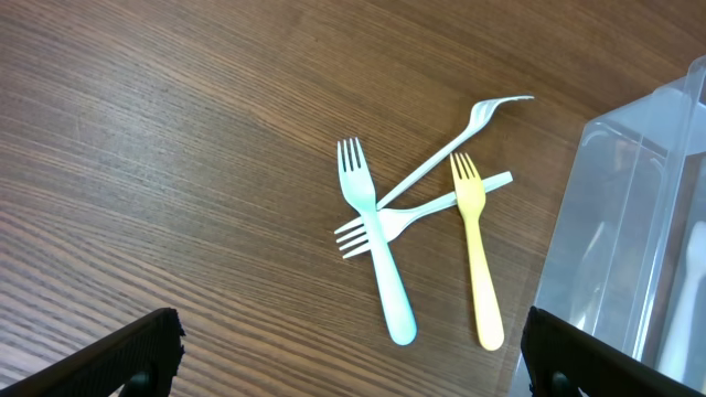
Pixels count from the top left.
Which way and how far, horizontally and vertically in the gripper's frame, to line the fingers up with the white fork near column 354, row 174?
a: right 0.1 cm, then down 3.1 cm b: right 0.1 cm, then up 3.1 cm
a

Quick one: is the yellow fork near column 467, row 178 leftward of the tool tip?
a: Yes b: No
b

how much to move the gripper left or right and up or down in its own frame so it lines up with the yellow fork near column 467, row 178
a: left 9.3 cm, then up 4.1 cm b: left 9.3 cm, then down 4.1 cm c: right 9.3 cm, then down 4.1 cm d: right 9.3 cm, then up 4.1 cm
c

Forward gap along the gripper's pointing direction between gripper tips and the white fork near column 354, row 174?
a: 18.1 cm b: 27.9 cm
a

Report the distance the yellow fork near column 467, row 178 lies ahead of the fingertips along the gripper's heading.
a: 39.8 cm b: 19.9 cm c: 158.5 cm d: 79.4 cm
b

